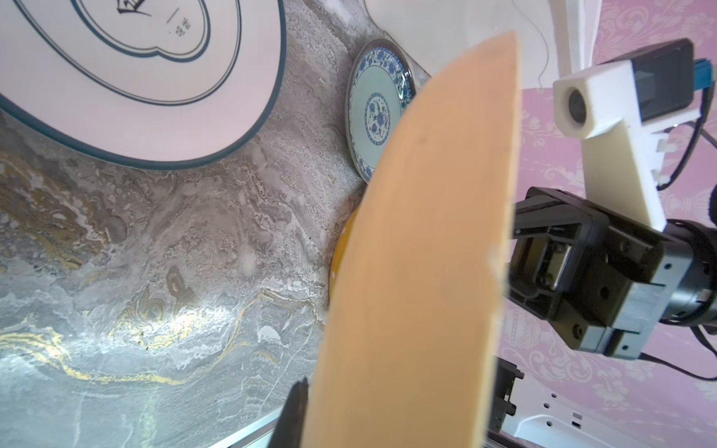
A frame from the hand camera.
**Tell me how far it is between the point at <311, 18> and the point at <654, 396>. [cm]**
Approximately 80.8 centimetres

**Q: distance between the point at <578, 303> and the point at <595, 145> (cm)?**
Approximately 8.8 centimetres

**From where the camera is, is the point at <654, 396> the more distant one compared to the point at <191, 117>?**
Yes

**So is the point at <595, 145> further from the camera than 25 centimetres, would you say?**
No

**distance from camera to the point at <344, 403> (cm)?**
Approximately 6.1 centimetres

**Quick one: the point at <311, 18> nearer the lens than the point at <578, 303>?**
No

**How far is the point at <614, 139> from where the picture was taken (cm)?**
Approximately 17.9 centimetres

